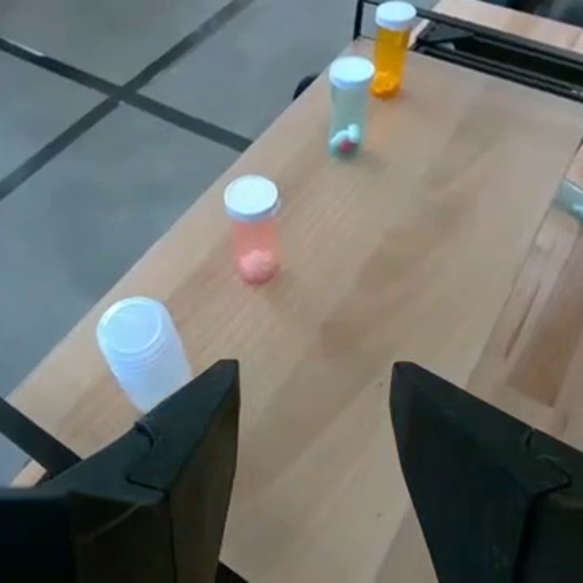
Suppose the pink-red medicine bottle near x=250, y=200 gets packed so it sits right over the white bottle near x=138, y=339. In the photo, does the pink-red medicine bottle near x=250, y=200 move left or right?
Left.
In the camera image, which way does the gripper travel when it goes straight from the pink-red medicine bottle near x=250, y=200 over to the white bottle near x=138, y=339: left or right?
Left.
